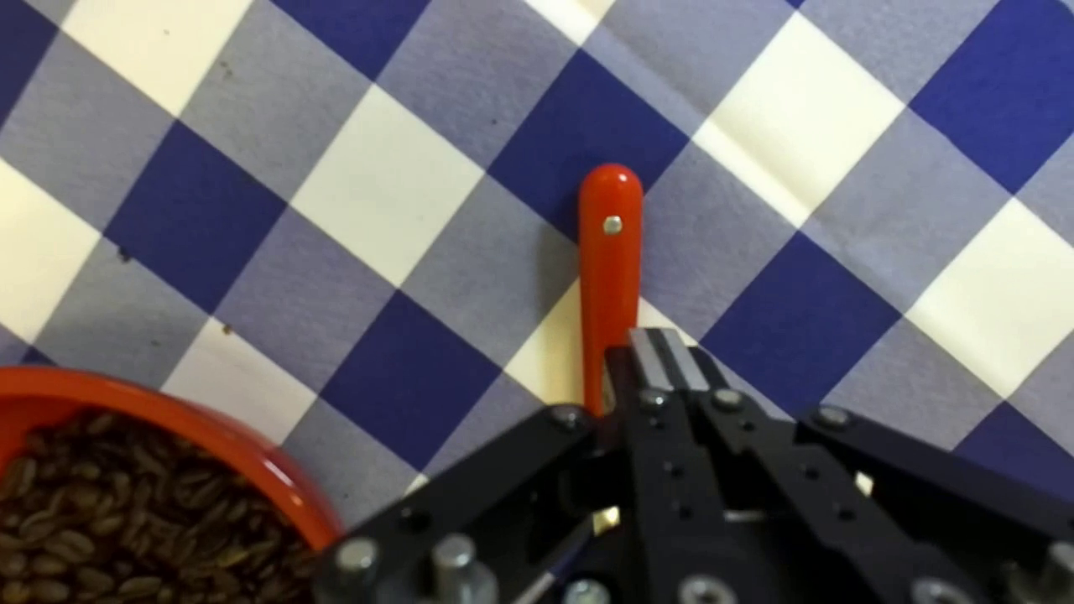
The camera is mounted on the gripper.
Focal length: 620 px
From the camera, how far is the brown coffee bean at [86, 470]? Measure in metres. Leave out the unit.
0.175
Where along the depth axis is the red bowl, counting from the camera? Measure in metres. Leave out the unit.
0.139
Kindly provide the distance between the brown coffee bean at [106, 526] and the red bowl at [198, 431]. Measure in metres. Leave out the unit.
0.077
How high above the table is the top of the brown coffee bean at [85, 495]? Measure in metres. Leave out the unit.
0.021
